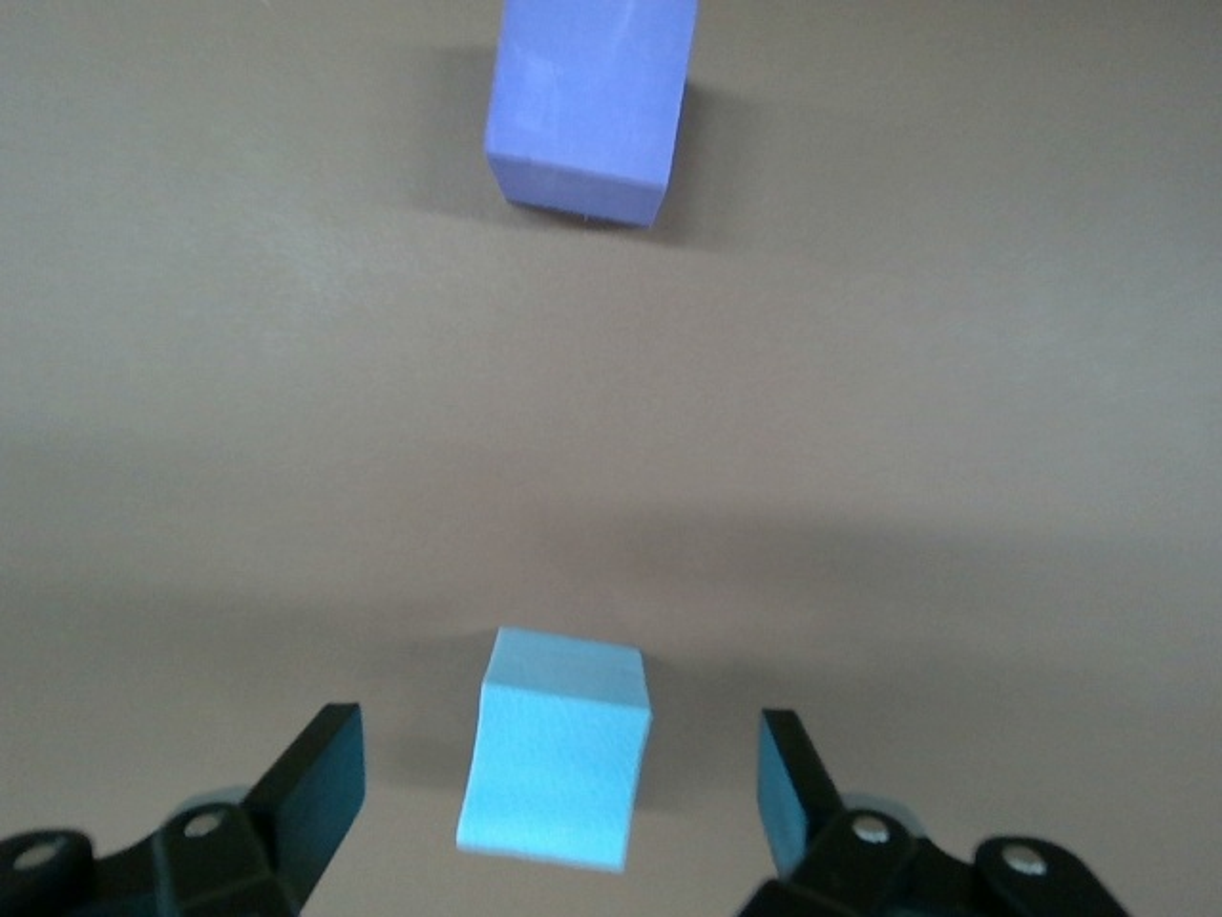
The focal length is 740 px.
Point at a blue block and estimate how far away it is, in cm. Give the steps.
Pixel: (592, 71)
Opposite edges: (492, 86), (679, 114)
Span in pixels = √((679 − 492)² + (114 − 86)²) = 189 px
Real span ≈ 6.0 cm
Distance = focal length × real span ÷ span in pixels = 740 × 6.0 ÷ 189 = 23.5 cm
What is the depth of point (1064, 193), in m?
0.303
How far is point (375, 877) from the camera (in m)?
0.317
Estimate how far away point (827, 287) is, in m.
0.302
